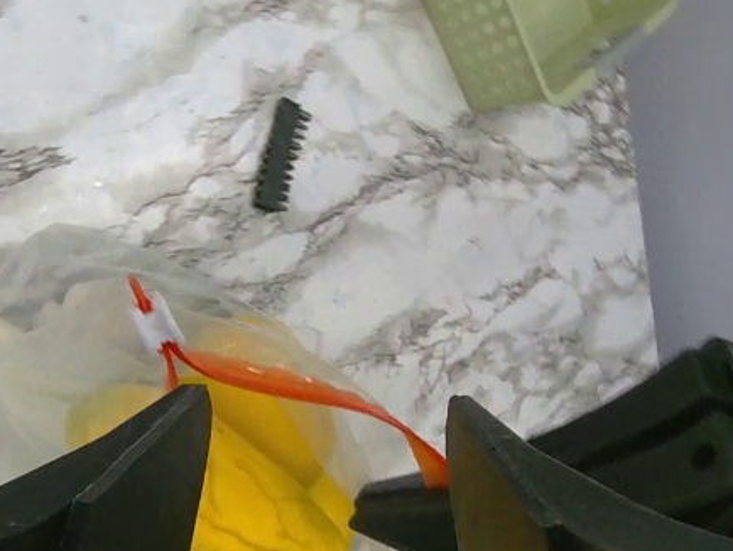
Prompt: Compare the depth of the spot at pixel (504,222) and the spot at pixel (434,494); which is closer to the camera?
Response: the spot at pixel (434,494)

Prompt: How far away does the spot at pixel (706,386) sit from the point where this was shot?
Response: 18.4 cm

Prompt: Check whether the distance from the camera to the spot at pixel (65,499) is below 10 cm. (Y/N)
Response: Y

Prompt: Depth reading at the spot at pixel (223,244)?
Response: 43.5 cm

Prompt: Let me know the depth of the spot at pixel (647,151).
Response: 72.6 cm

